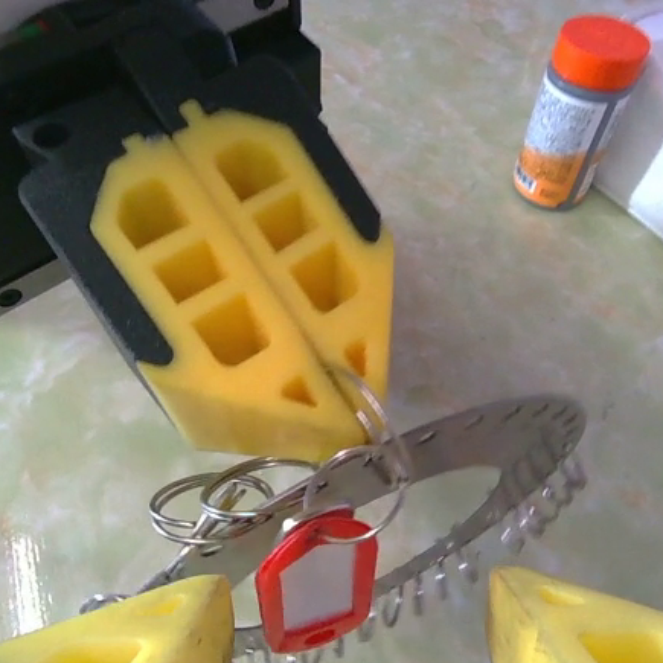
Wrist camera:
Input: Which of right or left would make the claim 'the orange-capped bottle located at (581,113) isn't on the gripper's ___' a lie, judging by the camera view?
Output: right
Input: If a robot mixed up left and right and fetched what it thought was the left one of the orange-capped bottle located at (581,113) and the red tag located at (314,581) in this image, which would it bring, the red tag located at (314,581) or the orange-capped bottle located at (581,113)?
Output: the orange-capped bottle
